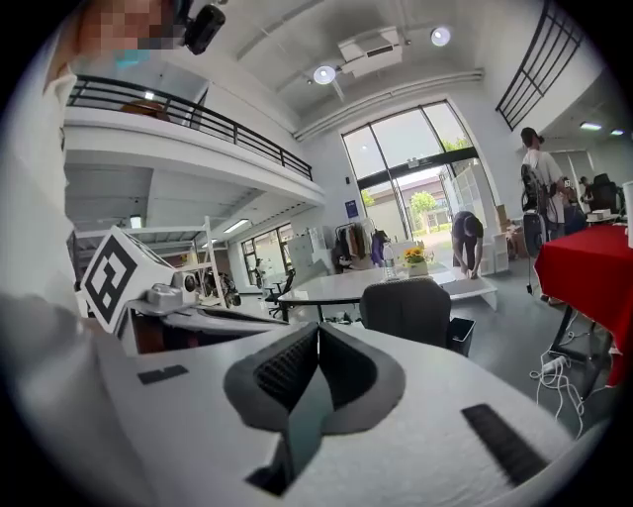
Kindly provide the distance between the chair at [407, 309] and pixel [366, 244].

3.10 metres

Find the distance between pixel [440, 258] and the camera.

3.27 metres

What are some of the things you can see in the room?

There are tables, chairs, a red tablecloth, a clothes rack, yellow flowers, a black bin, a white cube with a black pattern, and people.

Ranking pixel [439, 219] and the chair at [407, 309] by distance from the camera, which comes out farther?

pixel [439, 219]

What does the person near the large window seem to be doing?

Bending over a low white table

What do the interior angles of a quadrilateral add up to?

They add up to 360 degrees.

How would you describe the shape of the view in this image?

It is a wide fisheye view with curved lines and dark corners.

